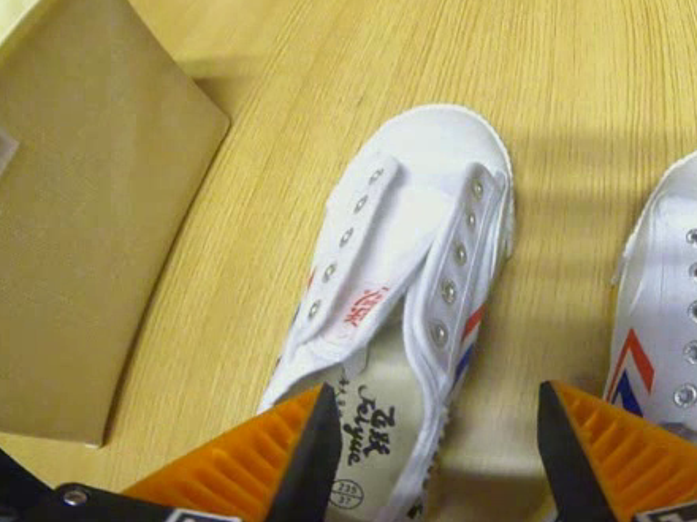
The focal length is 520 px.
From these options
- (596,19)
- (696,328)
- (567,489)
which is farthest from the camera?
(596,19)

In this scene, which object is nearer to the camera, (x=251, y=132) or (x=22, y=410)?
(x=22, y=410)

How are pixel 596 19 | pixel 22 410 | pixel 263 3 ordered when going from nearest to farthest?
pixel 22 410, pixel 596 19, pixel 263 3

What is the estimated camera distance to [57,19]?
194 mm

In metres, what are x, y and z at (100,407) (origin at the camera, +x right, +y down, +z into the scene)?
(-0.152, 0.106, 0.281)

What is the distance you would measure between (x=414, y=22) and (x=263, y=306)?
0.240 meters

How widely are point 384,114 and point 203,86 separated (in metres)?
0.169

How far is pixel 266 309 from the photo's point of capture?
28.4 cm

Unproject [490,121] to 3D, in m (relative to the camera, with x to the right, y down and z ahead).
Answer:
(0.079, -0.090, 0.276)

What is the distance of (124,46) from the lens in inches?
9.42

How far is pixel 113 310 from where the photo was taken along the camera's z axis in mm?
279

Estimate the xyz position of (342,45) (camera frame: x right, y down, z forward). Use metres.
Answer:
(-0.008, -0.175, 0.340)

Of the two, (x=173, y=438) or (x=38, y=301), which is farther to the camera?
(x=173, y=438)

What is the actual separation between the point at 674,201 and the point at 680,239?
0.021 metres

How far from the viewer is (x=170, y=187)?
0.304 m

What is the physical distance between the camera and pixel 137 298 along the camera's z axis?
296 millimetres

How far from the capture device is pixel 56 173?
224mm

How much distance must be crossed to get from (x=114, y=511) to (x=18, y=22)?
219 millimetres

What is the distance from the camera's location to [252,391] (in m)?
0.269

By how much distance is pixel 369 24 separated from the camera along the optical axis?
0.339m

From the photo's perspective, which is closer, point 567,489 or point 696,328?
point 567,489

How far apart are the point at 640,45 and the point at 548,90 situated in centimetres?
7.4

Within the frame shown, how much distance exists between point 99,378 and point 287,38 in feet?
1.004
